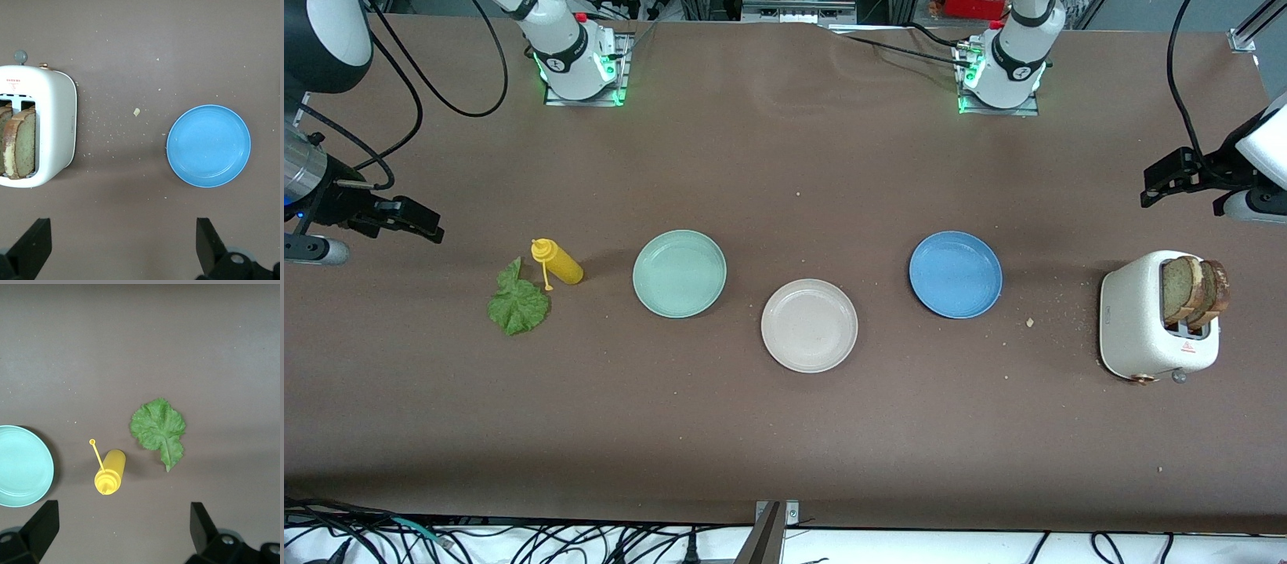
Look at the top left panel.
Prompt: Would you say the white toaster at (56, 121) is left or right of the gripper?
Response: left

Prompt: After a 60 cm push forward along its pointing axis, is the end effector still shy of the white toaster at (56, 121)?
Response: No

